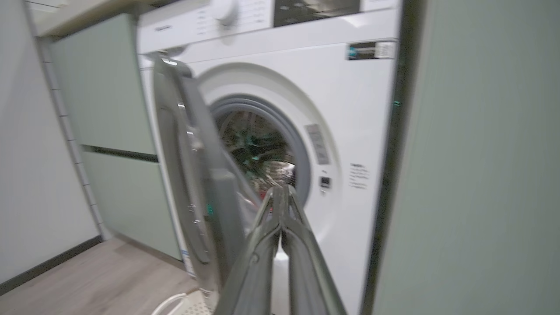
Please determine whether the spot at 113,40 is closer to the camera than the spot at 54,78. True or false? True.
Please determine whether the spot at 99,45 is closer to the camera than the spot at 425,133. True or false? False.
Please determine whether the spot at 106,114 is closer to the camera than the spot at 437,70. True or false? False.
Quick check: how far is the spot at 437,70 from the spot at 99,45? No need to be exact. Approx. 85 cm.
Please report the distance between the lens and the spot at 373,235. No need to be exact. Approx. 43 cm.
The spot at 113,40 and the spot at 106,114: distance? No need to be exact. Approx. 25 cm.
